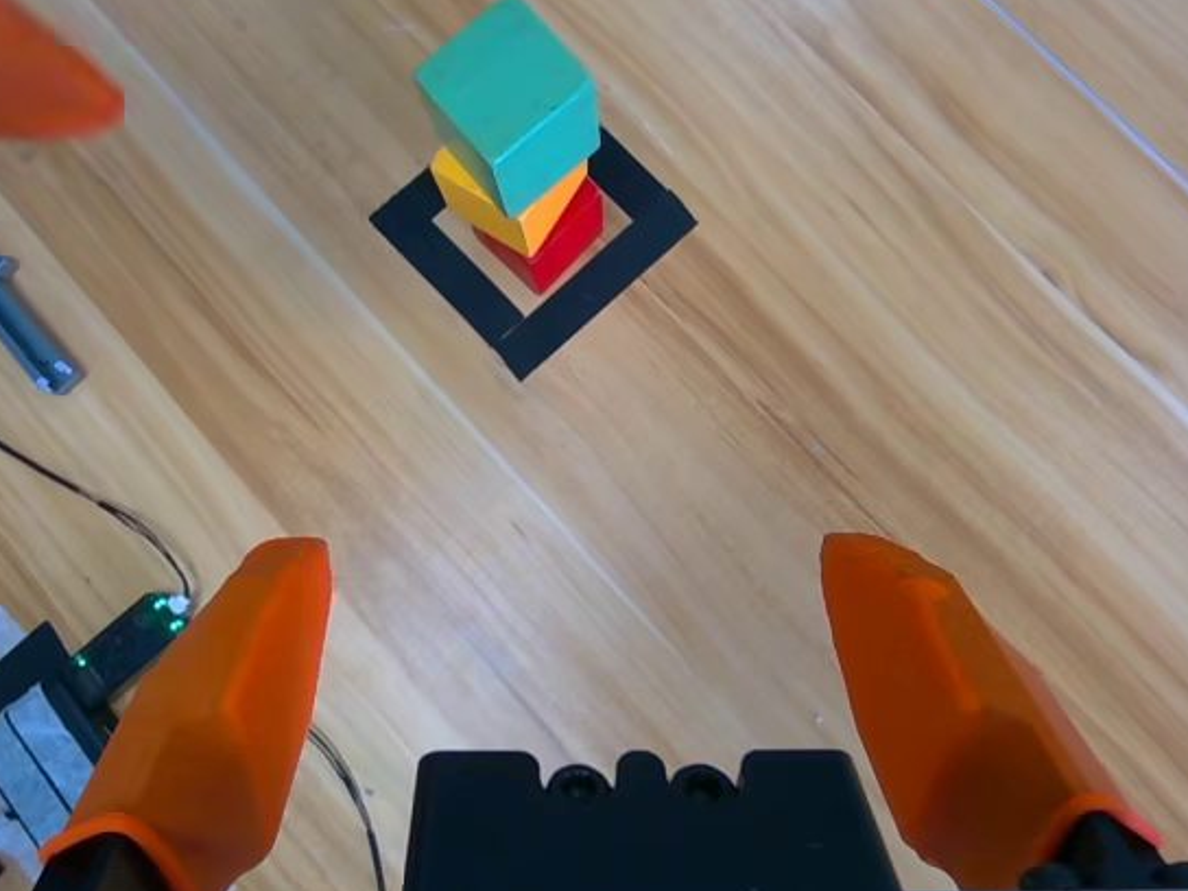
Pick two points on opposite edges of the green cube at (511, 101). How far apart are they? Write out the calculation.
Physical size ≈ 5.2 cm
Opposite edges: (457, 36), (569, 171)
Size in the image = √((569 − 457)² + (171 − 36)²) = 175 px
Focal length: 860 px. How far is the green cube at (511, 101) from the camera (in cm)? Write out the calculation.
Depth = focal length × physical size / size in the image = 860 × 5.2 / 175 = 25.6 cm
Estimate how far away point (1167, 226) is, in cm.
34.7
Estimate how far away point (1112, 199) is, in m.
0.35
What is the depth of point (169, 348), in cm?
38.3
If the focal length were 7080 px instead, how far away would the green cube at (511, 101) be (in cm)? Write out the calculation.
Depth = focal length × physical size / size in the image = 7080 × 5.2 / 175 = 210.4 cm
